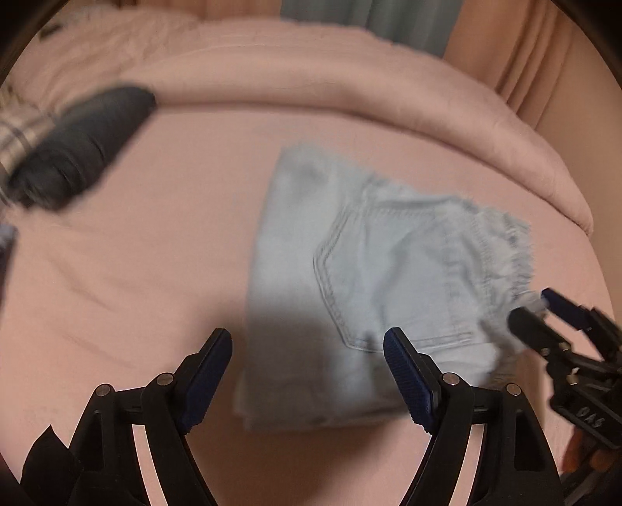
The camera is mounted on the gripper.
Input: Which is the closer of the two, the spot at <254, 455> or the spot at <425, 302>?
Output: spot at <254, 455>
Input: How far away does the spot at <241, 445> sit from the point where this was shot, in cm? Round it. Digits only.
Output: 12
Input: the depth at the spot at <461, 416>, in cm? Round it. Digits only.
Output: 5
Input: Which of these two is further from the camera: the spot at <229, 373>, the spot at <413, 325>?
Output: spot at <413, 325>
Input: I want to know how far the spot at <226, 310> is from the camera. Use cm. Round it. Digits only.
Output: 17
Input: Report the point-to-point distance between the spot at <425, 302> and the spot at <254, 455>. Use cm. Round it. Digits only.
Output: 18
